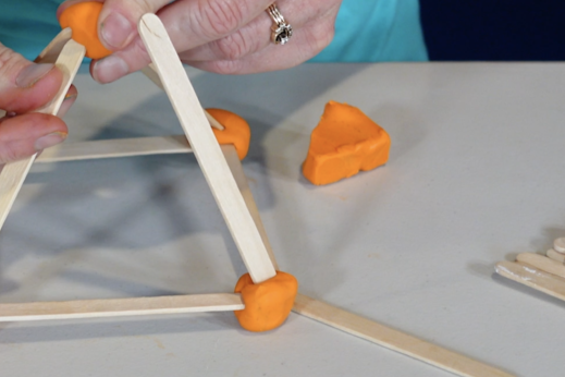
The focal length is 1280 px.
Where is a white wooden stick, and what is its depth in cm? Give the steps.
Location: (206, 148)
Opposite edges: (146, 14), (265, 280)
Apparent size = √((265 - 146)² + (280 - 14)²) = 291 px
Physical size ≈ 10.2 cm
Distance from the camera = focal length × physical size / apparent size = 1280 × 10.2 / 291 = 44.9 cm
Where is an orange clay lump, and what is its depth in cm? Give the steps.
Location: (344, 145)
Opposite edges: (304, 171), (379, 125)
Apparent size = √((379 - 304)² + (171 - 125)²) = 88 px
Physical size ≈ 3.6 cm
Distance from the camera = focal length × physical size / apparent size = 1280 × 3.6 / 88 = 52.4 cm
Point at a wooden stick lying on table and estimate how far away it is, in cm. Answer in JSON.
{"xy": [109, 306], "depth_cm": 45.3}
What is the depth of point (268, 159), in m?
0.545
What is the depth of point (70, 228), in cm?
51.1
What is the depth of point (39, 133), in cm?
44.7
